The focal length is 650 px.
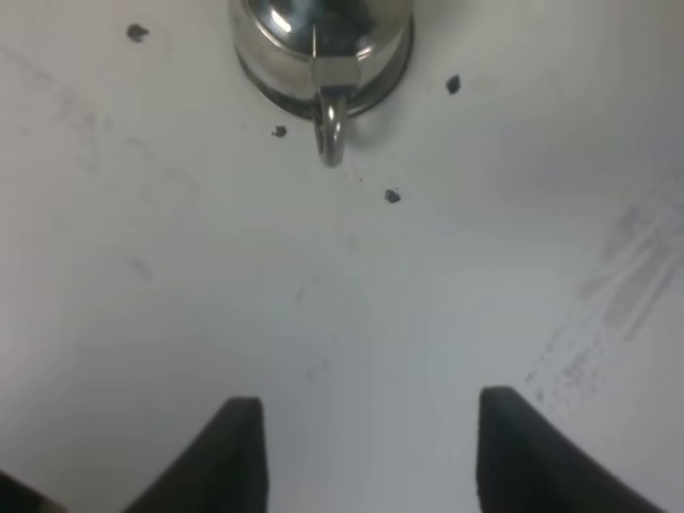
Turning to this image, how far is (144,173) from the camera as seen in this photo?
1.136 ft

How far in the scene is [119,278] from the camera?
0.348 meters

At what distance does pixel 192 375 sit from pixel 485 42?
240 millimetres

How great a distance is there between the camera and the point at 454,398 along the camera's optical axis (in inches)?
14.41

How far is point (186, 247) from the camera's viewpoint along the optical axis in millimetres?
350

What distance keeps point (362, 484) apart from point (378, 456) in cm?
1.8

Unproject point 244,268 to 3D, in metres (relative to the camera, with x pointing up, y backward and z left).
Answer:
(-0.006, -0.353, 0.054)

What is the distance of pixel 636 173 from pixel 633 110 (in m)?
0.035

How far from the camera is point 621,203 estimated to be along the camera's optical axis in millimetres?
367

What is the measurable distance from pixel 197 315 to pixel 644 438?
10.33 inches

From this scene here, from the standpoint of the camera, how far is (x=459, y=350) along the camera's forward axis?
14.36 inches

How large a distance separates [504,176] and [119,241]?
0.212 meters

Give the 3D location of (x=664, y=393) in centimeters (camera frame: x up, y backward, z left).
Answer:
(-7.7, -37.5, -18.2)

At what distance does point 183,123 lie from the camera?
346mm

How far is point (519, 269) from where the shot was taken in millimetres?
365

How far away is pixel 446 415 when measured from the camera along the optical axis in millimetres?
366

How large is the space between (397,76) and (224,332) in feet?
0.545

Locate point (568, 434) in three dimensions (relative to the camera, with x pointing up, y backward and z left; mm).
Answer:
(-100, -372, -127)
